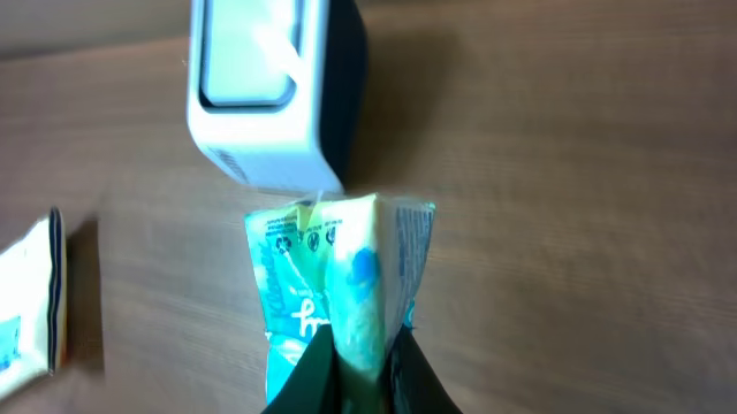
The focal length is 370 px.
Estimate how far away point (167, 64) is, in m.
0.35
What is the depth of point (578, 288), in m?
0.17
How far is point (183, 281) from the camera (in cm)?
26.2
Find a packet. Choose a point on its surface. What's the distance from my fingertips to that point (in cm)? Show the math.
Where the fingertips would meet: pixel (364, 343), depth ≈ 9.5 cm
Packet: pixel (35, 259), depth ≈ 28.9 cm
Ahead = object depth - fingertip depth = 28.9 - 9.5 = 19.4 cm
Right of the fingertips ≈ -25.7 cm
Down from the fingertips ≈ 0.7 cm
Straight-line distance = √(ahead² + right² + down²) = √(19.4² + (-25.7)² + 0.7²) = 32.2 cm
